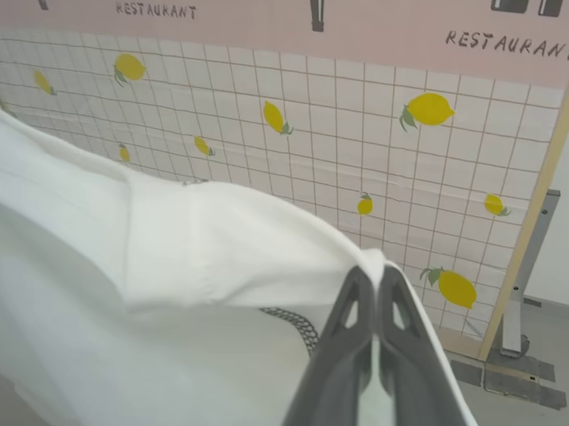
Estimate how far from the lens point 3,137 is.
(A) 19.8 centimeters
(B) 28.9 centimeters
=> A
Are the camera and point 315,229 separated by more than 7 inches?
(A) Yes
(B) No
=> B
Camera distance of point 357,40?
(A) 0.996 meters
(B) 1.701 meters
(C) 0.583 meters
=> C
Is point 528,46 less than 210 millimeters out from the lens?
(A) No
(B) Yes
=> A
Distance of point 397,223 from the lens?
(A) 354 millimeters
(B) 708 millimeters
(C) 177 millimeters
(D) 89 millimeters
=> B
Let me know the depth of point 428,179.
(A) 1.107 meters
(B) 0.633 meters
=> B
